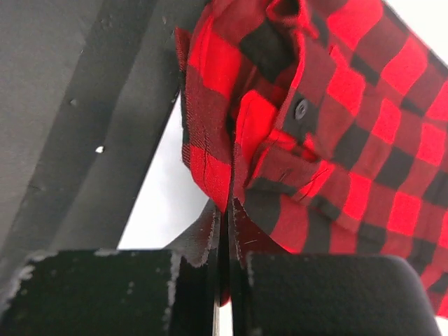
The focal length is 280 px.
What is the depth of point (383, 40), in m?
0.246
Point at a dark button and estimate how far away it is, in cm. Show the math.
Location: (301, 108)
Endpoints: (296, 119), (305, 100)
Apparent span = √((305 − 296)² + (119 − 100)²) = 21 px
Physical span ≈ 1.5 cm
Depth = focal length × physical span / apparent span = 280 × 1.5 / 21 = 20.0 cm
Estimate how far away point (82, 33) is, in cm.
16.2
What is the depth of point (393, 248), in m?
0.283
